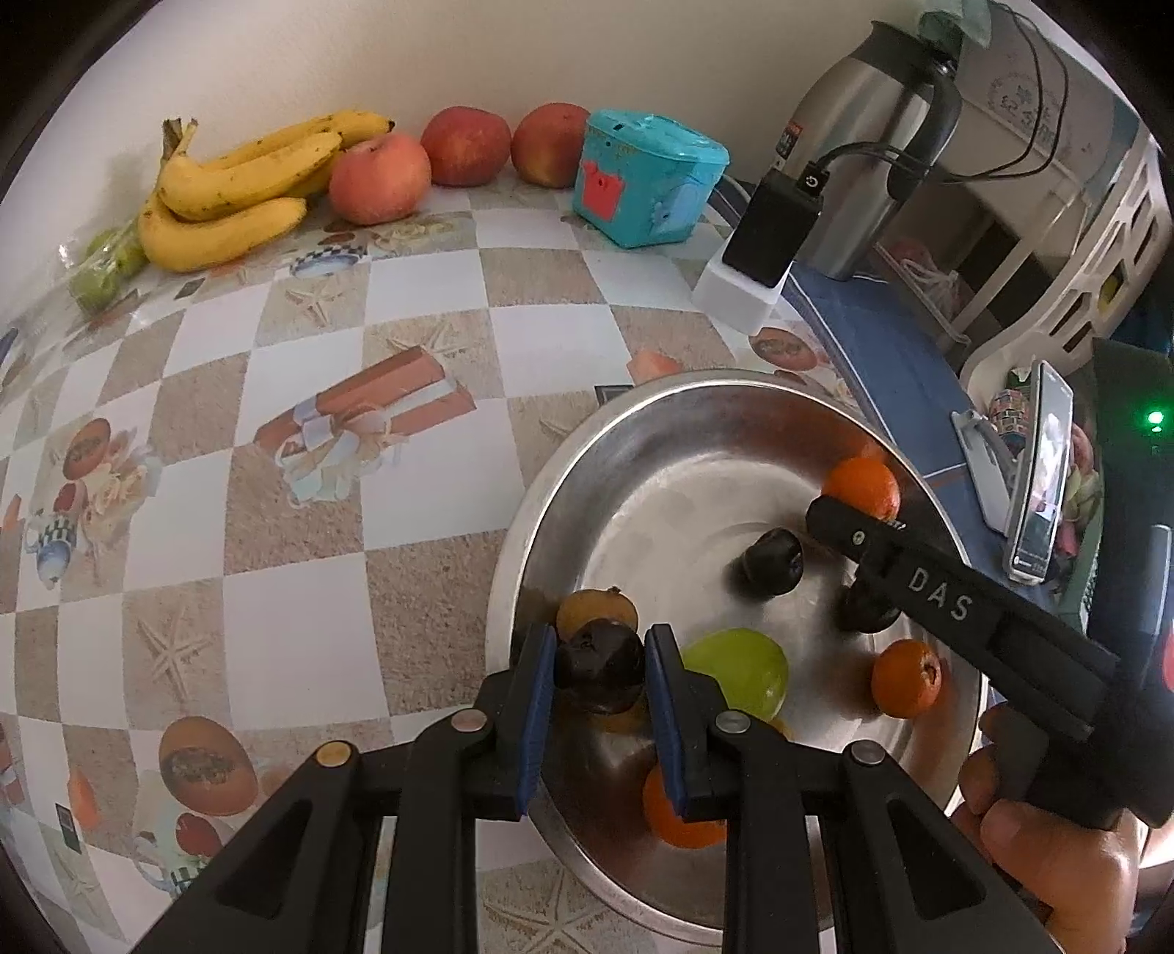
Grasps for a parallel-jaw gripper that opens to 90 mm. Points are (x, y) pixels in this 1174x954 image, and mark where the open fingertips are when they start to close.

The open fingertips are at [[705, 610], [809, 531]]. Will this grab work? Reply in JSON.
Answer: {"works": true}

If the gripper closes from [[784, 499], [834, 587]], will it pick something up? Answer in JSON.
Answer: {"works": false, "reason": "misses"}

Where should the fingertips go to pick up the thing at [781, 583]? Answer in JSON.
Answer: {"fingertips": [[737, 522], [790, 619]]}

